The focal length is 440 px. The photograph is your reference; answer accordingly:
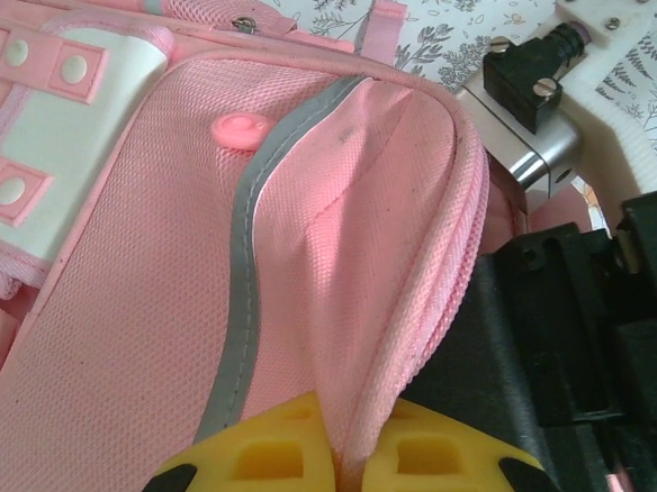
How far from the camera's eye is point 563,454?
0.09 meters

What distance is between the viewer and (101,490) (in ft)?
0.37

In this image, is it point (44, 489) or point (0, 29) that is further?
point (0, 29)

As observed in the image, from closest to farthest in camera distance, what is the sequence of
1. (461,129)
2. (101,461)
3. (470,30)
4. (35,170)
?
(461,129)
(101,461)
(35,170)
(470,30)

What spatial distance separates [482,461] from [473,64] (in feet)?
1.13

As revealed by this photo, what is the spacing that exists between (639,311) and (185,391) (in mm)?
105

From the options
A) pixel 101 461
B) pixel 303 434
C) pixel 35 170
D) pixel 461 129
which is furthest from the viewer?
pixel 35 170

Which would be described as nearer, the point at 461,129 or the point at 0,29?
the point at 461,129

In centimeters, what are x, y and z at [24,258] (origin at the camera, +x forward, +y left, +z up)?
(16.3, 11.2, -0.5)

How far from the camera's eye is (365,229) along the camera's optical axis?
0.09 meters

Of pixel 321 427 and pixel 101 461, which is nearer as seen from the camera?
pixel 321 427

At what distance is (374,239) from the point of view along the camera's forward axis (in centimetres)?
9.1

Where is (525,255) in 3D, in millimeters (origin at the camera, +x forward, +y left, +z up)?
(103, -47, -2)

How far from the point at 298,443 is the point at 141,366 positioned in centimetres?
6.5

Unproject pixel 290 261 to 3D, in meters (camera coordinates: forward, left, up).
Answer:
(0.104, 0.009, -0.004)

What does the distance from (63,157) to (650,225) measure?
0.19 metres

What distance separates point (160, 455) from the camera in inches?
4.35

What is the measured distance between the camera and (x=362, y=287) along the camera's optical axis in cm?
8.6

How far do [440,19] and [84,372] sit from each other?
1.172 ft

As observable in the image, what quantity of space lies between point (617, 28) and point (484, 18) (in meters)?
0.28

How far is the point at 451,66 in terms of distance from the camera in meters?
0.34

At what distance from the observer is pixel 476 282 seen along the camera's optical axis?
0.337 ft

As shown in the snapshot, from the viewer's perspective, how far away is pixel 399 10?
35.4cm
